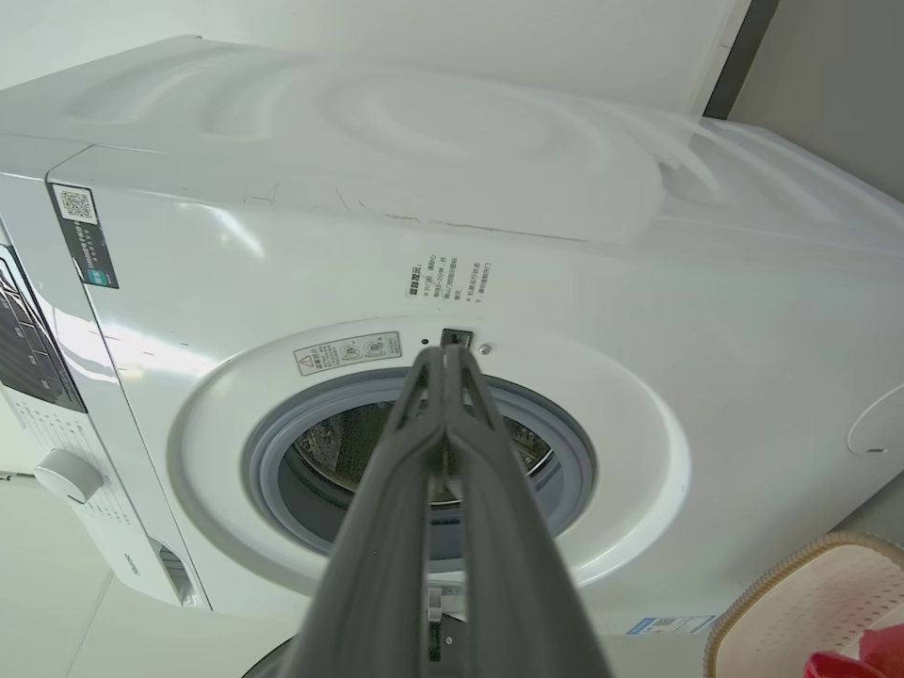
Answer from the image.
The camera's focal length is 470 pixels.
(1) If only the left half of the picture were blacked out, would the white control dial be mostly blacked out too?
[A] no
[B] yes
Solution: [B]
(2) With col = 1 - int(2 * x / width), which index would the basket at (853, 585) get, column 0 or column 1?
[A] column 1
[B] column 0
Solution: [B]
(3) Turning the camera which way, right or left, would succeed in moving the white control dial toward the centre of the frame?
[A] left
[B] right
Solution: [A]
